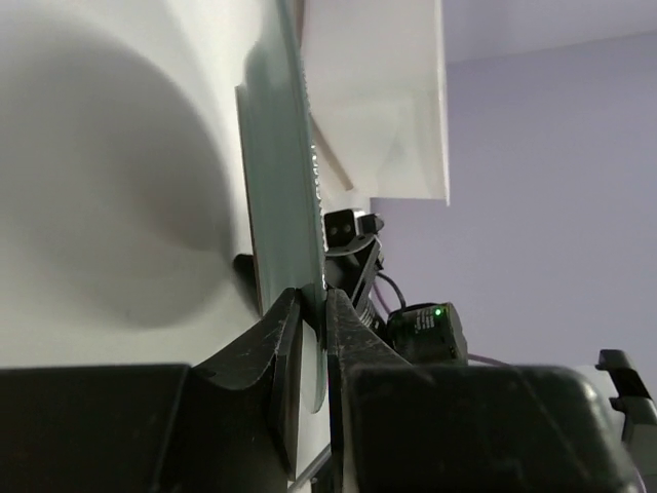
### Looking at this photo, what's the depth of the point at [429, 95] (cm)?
39.2 cm

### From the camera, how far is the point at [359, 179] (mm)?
619 mm

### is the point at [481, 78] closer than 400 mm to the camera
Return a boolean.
false

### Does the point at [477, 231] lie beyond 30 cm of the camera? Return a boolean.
true

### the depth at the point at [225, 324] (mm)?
317 mm

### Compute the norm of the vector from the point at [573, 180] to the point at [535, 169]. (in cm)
7.2 cm

